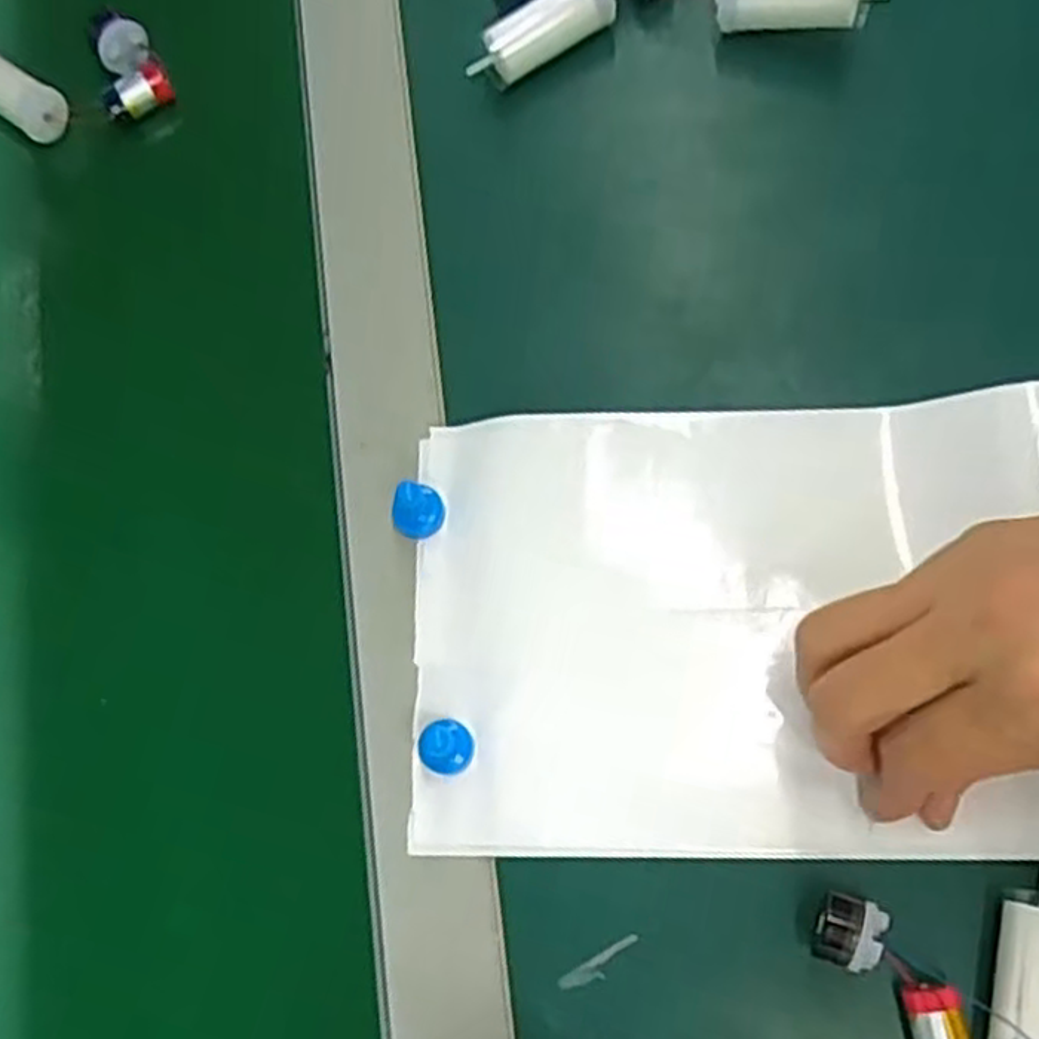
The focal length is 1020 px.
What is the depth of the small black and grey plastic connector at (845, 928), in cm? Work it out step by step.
Edge pixels: (812, 927), (885, 948)
True size ≈ 2.4 cm
Apparent size = sqrt((885 - 812)^2 + (948 - 927)^2) = 76 px
Depth = focal length * true size / apparent size = 1020 * 2.4 / 76 = 32.2 cm
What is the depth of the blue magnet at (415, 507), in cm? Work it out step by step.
Edge pixels: (417, 481), (417, 542)
True size ≈ 2.2 cm
Apparent size = 542 - 481 = 61 px
Depth = focal length * true size / apparent size = 1020 * 2.2 / 61 = 36.8 cm
